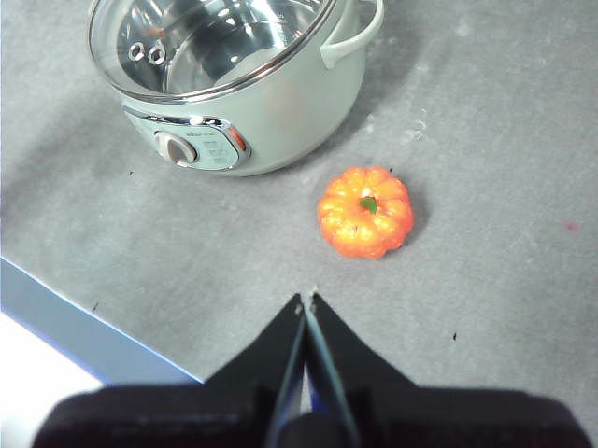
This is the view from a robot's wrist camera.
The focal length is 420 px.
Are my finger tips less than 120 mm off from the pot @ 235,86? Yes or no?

No

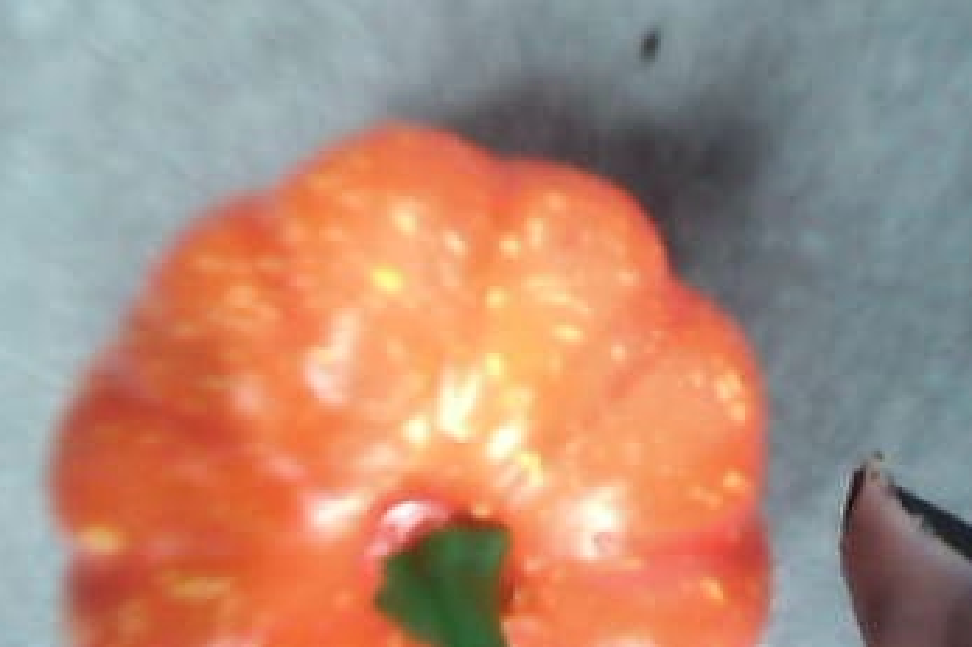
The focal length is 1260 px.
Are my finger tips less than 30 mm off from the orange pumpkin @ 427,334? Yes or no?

Yes

